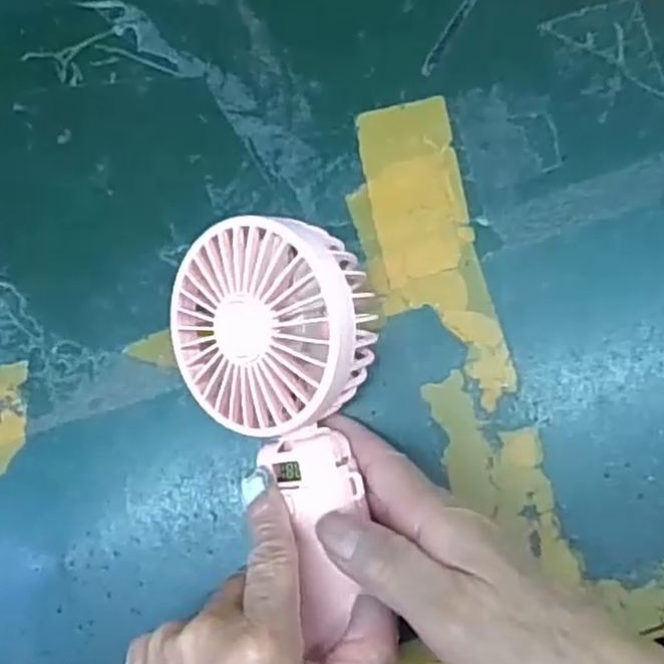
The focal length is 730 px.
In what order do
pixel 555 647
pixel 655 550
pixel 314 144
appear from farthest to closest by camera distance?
pixel 314 144 → pixel 655 550 → pixel 555 647

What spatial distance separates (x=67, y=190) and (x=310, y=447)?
18.6 cm

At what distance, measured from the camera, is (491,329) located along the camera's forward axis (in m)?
0.34

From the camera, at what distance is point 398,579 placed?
0.24 m

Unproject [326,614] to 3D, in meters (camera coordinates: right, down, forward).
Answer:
(-0.002, 0.112, 0.286)

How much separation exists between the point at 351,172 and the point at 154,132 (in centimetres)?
10.0

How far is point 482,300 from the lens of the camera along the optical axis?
340 millimetres

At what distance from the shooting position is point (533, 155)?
349 millimetres

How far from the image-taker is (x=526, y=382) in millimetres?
334

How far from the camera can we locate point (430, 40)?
0.36 meters

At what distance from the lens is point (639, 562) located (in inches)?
12.51

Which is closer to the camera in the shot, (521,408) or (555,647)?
(555,647)

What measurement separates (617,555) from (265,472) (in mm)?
161

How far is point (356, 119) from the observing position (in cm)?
35.8

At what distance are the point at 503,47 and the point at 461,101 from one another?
0.03 m

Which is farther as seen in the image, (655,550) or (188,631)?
(655,550)

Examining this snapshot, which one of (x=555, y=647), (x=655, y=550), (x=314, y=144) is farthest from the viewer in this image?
(x=314, y=144)

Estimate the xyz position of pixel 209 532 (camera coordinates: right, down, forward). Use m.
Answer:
(-0.057, 0.093, 0.337)

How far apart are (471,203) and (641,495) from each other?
0.15m

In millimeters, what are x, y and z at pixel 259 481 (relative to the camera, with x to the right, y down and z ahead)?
(-29, 60, 291)

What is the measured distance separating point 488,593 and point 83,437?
0.673 feet

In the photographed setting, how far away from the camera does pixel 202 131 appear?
36.2cm
